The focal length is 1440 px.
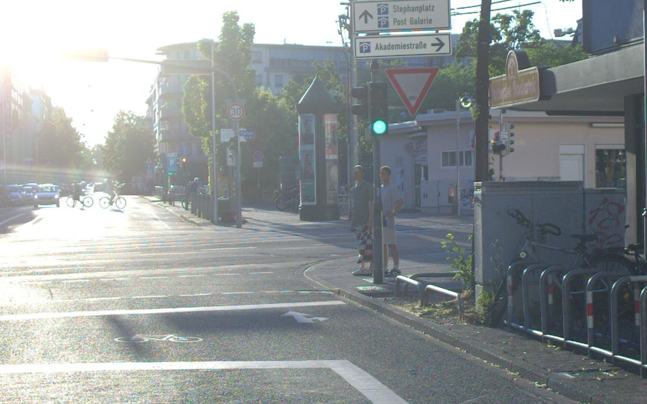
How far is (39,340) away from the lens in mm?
14490

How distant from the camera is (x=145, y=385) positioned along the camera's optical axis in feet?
36.8

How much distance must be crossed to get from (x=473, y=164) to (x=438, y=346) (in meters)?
43.5

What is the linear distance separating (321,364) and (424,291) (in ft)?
25.2

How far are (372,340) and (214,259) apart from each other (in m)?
15.0

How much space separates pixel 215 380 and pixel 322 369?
1.12m

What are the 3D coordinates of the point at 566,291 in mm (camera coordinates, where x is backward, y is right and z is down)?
(-14549, 2455, 892)

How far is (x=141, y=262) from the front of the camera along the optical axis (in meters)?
28.1

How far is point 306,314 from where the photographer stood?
689 inches

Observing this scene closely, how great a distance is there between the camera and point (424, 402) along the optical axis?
1052cm

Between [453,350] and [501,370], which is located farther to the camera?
[453,350]

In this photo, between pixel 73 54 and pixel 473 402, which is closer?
pixel 473 402

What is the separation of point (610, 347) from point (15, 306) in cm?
854

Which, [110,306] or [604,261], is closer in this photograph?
[604,261]

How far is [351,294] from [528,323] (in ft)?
20.7

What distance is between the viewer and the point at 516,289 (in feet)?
46.4

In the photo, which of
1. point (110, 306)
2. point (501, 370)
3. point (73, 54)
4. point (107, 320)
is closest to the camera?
point (501, 370)

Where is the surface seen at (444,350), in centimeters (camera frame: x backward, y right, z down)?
(-1370, 115, 141)

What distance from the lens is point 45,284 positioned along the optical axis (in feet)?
75.0

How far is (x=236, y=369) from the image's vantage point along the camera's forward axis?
40.1 ft

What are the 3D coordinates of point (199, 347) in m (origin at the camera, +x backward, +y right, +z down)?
(-13.88, -1.19, 1.39)

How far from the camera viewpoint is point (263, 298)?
20017 mm

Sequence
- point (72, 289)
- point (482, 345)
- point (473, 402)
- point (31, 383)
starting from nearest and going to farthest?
point (473, 402), point (31, 383), point (482, 345), point (72, 289)
